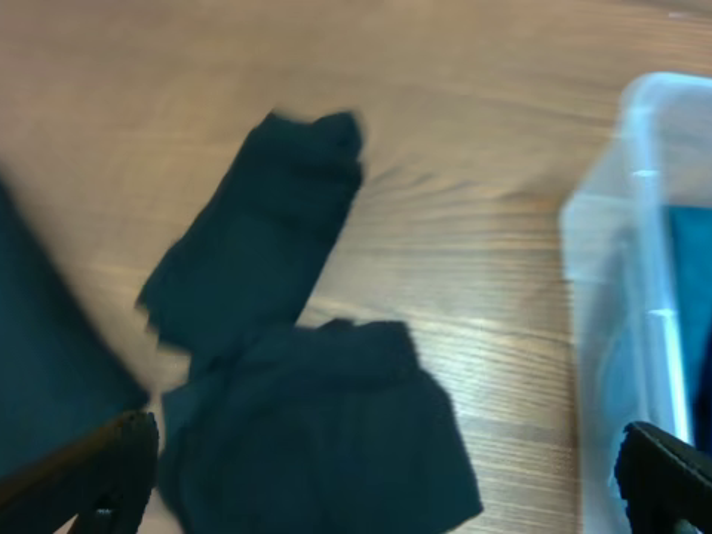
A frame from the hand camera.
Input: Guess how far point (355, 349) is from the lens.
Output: Approx. 319 millimetres.
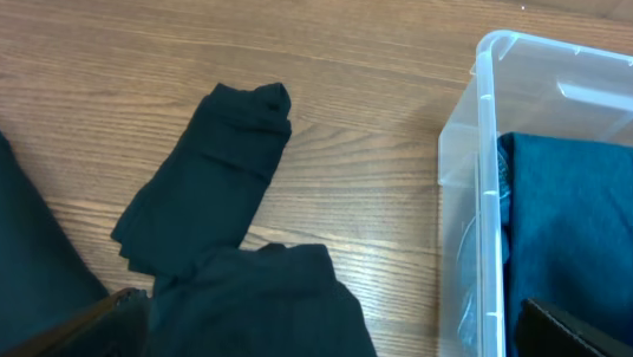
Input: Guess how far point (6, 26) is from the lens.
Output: Approx. 433 millimetres.
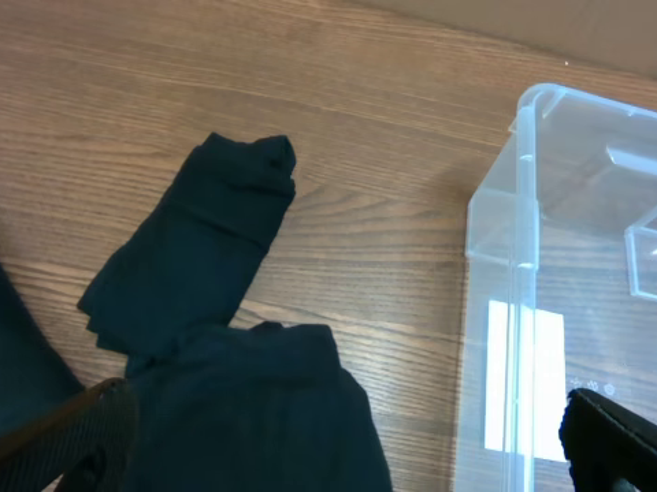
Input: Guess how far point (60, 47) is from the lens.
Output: Approx. 444 millimetres.
